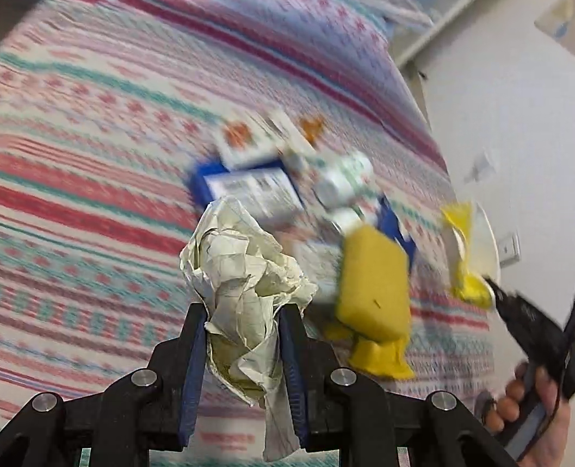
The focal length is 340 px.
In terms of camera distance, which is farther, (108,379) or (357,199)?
(357,199)

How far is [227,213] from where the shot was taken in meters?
0.130

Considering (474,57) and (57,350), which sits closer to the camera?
(57,350)

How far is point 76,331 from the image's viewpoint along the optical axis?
18.3 cm

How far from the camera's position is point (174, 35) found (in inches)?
14.24

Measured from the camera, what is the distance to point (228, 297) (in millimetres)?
111

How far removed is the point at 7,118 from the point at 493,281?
512 mm

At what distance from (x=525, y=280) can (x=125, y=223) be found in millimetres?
961

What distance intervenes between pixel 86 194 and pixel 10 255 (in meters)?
0.077

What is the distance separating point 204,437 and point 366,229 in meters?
0.215

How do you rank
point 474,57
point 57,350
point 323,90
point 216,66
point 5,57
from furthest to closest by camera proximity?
point 474,57, point 323,90, point 216,66, point 5,57, point 57,350

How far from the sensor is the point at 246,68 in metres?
0.408

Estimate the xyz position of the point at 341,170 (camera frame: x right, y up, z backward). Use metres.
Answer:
(0.063, 0.072, -0.381)

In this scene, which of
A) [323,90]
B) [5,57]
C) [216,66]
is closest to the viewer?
[5,57]

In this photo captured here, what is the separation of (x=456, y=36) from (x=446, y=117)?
2.762 ft

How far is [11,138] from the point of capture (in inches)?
7.83

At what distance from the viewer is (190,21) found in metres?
0.371

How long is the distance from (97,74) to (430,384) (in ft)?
1.702

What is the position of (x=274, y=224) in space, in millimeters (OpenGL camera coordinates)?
(-12, 8, -308)

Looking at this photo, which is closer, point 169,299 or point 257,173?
point 169,299

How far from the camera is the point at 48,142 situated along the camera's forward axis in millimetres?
218

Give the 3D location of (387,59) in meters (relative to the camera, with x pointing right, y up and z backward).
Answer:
(0.158, 0.258, -0.441)

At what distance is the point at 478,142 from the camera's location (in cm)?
124.1
